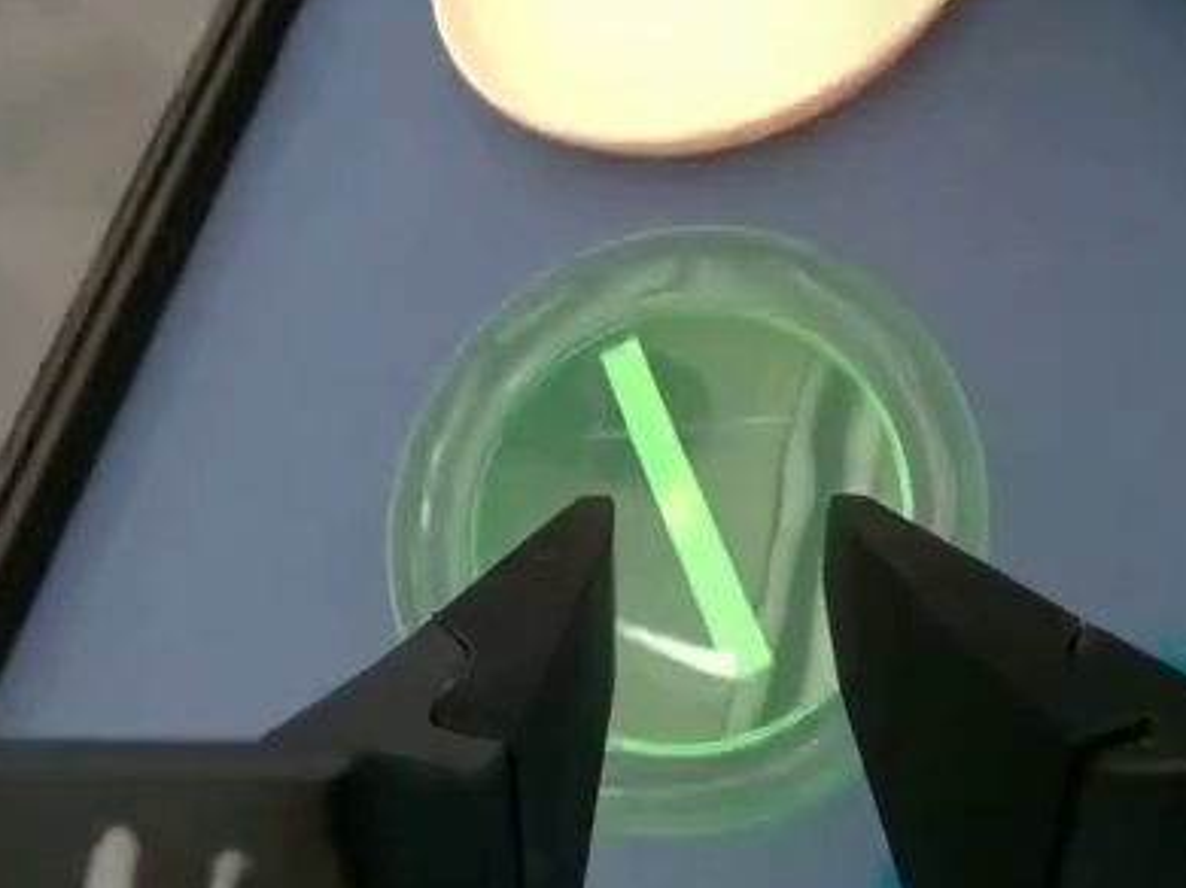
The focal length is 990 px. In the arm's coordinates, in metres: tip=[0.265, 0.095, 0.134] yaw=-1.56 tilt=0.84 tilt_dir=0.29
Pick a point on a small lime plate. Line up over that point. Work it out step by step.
Small lime plate: at (533, 482)
Where the gripper would land: (856, 718)
Error right in the picture ≈ -0.084 m
Error up in the picture ≈ 0.067 m
Picture right, in the arm's axes = (cos(yaw), sin(yaw)) = (cos(-1.56), sin(-1.56)) = (0.011, -1.000)
Picture up, in the arm's axes = (-sin(yaw), cos(yaw)) = (1.000, 0.011)
Move = error right × picture right + error up × picture up = -0.084 × (0.011, -1.000) + 0.067 × (1.000, 0.011) = (0.066, 0.085) m
Goal = tip + move = (0.265, 0.095) + (0.066, 0.085) = (0.331, 0.180) m
Distance to move = √(0.066² + 0.085²) = 0.108 m
Lined up already (within 0.02 m)? 0.108 ≥ 0.02, so no
